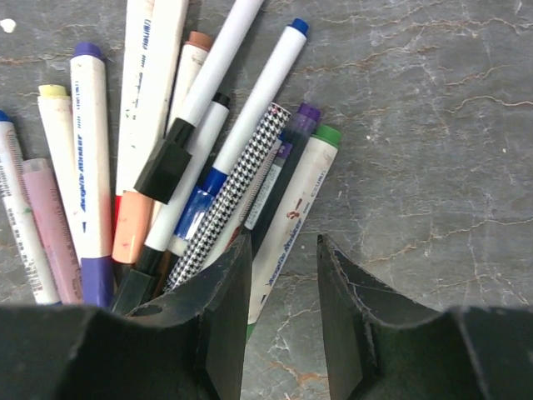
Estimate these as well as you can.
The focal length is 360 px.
Q: How far forward, along the gripper's axis, is the pen seen at x=87, y=66 from the tips of the jaws in cm? Reply in plain English.
A: I'd say 5.8 cm.
Q: From the wrist camera view, how far is the green cap seen at x=327, y=133 from the fingertips in cm? Reply in plain English.
A: About 4.8 cm straight-line.
Q: Would the gripper have to move left or right to meet the pen seen at x=87, y=66? Reply in plain English.
A: left
